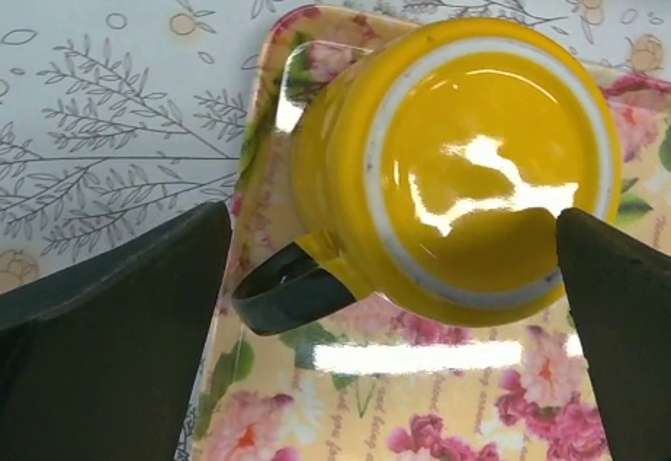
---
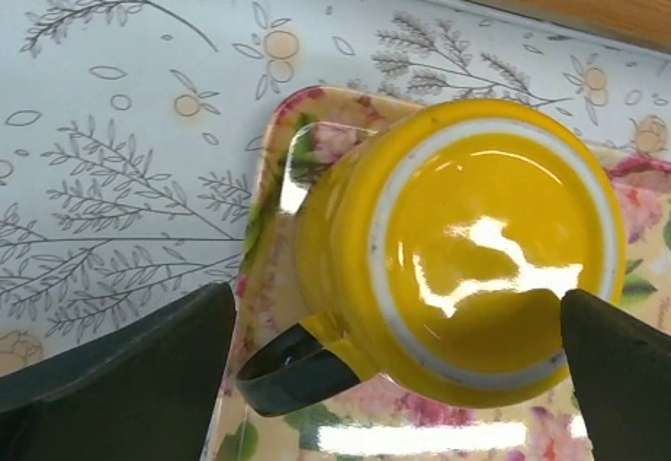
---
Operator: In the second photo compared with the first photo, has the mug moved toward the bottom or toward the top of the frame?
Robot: toward the bottom
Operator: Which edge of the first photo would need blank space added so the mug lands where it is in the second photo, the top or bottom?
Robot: top
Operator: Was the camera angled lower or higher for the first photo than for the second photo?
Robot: lower
